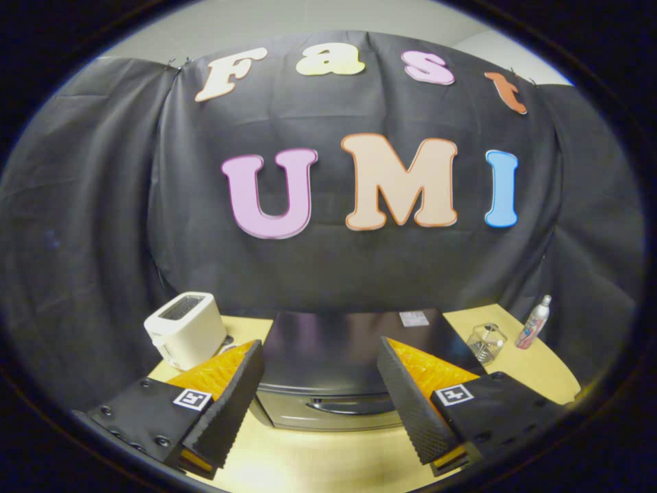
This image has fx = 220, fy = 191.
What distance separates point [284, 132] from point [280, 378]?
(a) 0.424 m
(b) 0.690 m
(b)
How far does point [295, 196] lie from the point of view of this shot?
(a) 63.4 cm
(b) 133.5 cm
(a)
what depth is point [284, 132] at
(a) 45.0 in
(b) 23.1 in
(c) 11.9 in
(b)
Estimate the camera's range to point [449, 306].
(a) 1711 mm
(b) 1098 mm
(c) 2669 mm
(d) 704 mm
(d)
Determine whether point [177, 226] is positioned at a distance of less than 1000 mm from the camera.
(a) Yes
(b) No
(a)
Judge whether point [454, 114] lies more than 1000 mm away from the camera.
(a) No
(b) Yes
(a)
